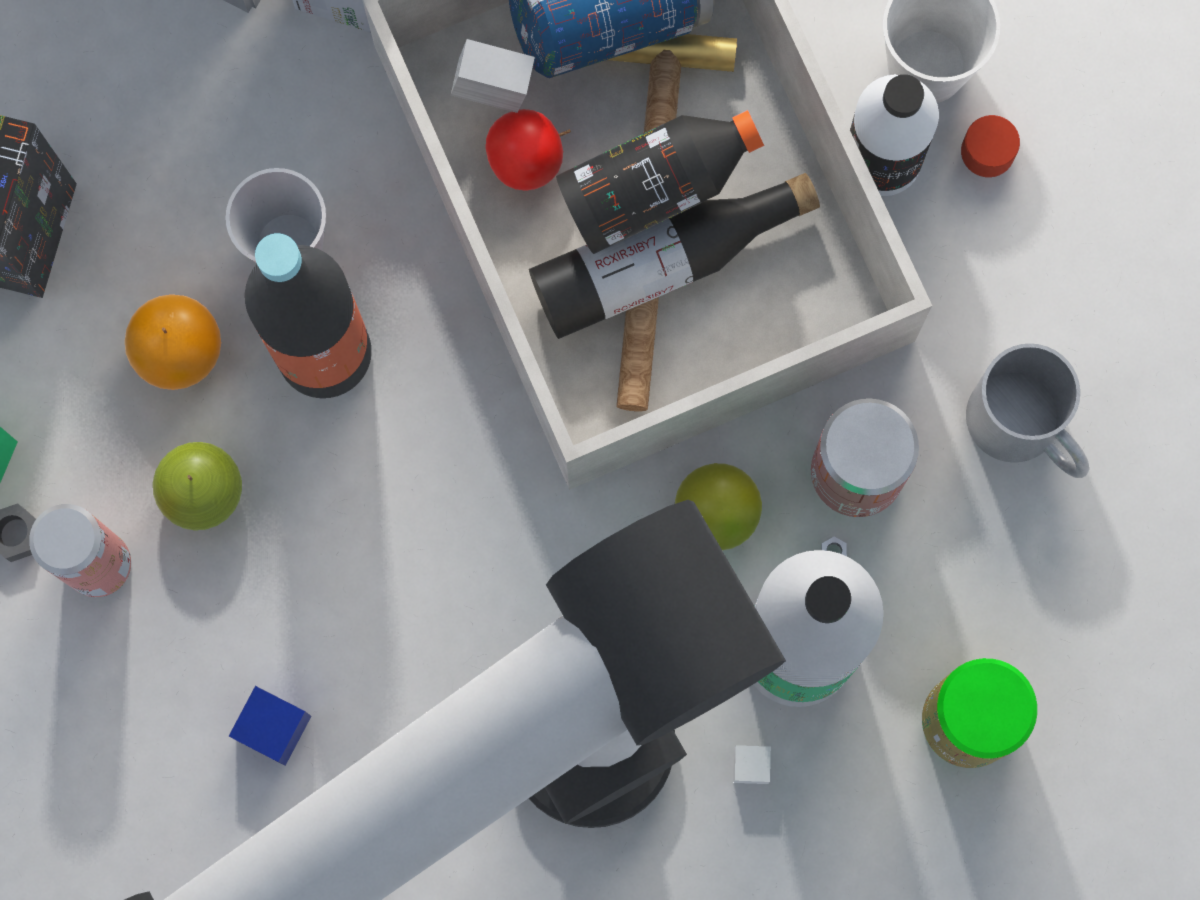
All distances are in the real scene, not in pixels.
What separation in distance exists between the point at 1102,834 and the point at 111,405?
0.85 metres

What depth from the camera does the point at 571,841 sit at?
205.8cm

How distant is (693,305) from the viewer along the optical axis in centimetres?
213.4

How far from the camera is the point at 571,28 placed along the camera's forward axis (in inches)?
81.16

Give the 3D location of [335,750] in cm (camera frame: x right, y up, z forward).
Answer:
(-20.5, -23.3, 207.3)

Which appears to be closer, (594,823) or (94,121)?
(594,823)

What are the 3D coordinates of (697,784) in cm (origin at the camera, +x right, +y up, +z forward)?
(7.5, -25.9, 206.6)

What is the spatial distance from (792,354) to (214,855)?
1.927 ft

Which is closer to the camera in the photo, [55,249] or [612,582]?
[612,582]

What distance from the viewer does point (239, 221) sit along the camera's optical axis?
6.860ft

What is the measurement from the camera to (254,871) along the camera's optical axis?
1.58 metres

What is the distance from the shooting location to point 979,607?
82.29 inches

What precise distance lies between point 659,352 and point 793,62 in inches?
9.88

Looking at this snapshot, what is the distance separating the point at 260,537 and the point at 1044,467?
0.62 m

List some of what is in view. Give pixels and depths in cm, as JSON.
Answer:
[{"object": "block", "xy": [752, 764], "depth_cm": 204.2}, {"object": "bottle", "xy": [654, 176], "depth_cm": 202.5}]

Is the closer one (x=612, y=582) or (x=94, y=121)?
(x=612, y=582)

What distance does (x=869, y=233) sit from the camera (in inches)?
81.73

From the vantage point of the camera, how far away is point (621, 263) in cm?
207.4
